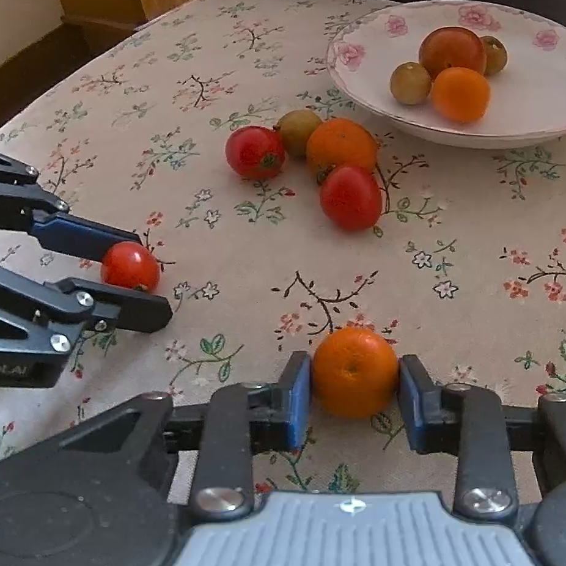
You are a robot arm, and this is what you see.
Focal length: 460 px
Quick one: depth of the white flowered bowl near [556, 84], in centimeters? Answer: 26.4
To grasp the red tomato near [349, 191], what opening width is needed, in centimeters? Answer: 3.0
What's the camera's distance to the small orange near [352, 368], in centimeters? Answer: 13.3
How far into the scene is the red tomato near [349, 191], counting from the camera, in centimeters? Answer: 20.4
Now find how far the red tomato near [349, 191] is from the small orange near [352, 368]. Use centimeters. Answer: 9.4
